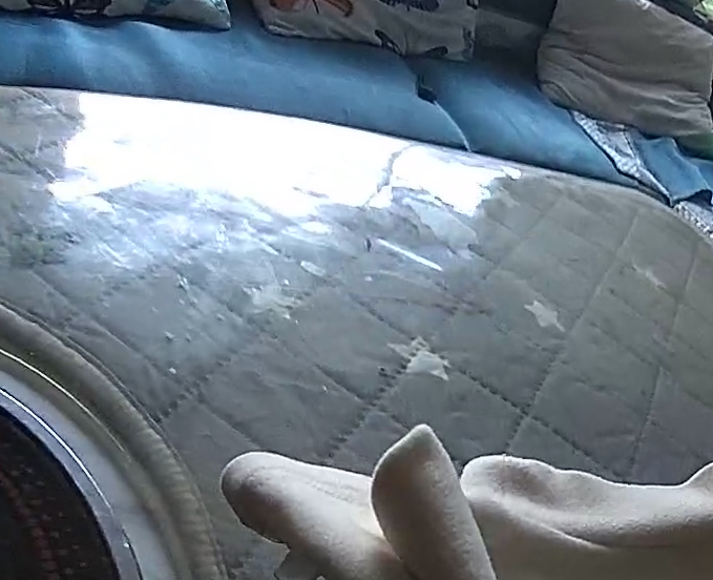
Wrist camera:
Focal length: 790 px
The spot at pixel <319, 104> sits 1.4 meters from the camera.
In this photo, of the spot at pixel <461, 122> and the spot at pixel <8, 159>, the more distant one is the spot at pixel <461, 122>.
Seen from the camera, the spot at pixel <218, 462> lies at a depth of 0.3 meters.
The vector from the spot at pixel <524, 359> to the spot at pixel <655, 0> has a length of 2.2 meters.
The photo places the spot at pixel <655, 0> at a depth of 2.2 meters.
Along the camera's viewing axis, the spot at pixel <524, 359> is 0.4 meters out.
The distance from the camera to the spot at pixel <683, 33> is 2.1 meters.
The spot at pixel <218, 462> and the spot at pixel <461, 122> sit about 1.4 meters from each other.
